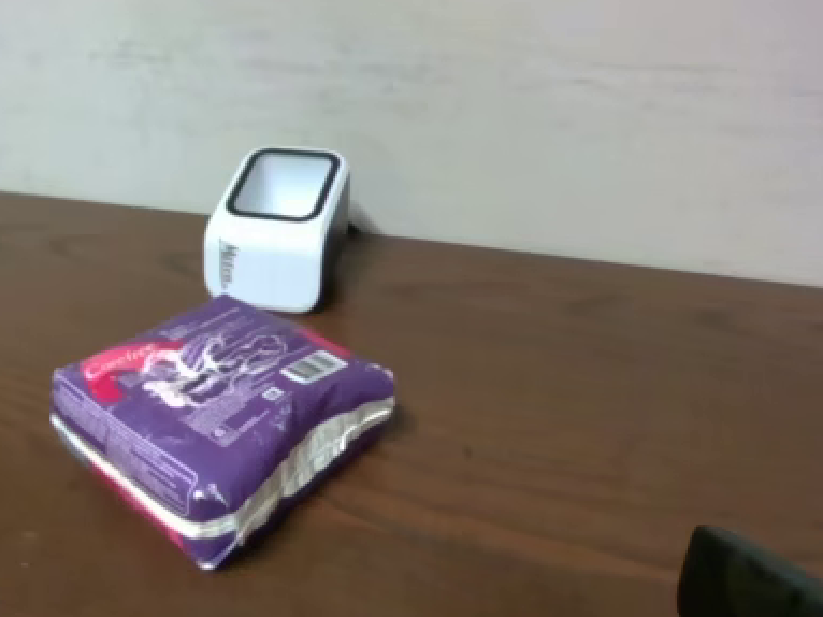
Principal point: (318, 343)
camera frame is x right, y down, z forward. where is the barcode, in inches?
0.0, 0.4, 13.4
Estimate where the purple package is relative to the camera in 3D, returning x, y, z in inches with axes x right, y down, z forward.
-1.7, 1.2, 12.1
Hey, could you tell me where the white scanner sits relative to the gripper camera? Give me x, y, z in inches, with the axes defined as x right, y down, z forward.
-1.1, -3.3, 19.0
